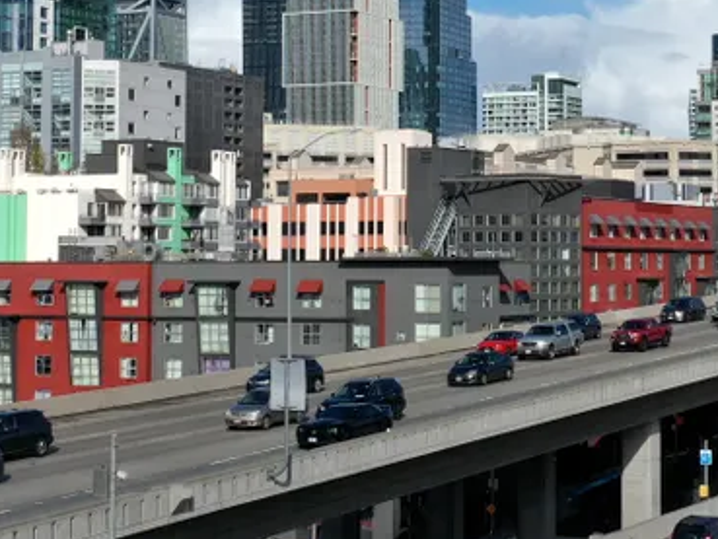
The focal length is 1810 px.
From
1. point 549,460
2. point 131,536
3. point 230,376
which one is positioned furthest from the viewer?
point 230,376

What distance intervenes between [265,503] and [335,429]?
7.50 meters

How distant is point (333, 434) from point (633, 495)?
19.9 metres

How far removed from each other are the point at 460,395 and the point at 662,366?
8.00 metres

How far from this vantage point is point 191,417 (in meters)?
65.1

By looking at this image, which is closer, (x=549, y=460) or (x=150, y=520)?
(x=150, y=520)

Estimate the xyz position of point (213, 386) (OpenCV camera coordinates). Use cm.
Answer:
(-605, 485, 7556)

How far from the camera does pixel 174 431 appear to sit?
60537 millimetres

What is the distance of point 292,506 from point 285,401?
3389mm

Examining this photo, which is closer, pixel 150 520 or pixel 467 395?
pixel 150 520

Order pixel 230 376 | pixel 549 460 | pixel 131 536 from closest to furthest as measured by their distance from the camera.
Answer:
pixel 131 536 → pixel 549 460 → pixel 230 376

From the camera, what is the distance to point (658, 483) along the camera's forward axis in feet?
229

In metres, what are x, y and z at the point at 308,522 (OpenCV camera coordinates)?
(-1.35, 6.80, 49.02)

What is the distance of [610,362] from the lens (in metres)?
79.7

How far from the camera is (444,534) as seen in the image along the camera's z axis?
207 feet

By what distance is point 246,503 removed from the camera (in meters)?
44.4

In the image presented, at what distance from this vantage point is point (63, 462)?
5229 cm

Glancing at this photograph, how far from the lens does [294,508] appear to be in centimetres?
4769

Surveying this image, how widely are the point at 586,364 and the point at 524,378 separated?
5335 mm

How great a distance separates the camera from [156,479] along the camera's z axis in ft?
155

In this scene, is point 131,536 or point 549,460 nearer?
point 131,536

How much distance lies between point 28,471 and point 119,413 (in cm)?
1660

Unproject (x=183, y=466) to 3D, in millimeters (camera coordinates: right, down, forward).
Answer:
(-4843, 5444, 50508)
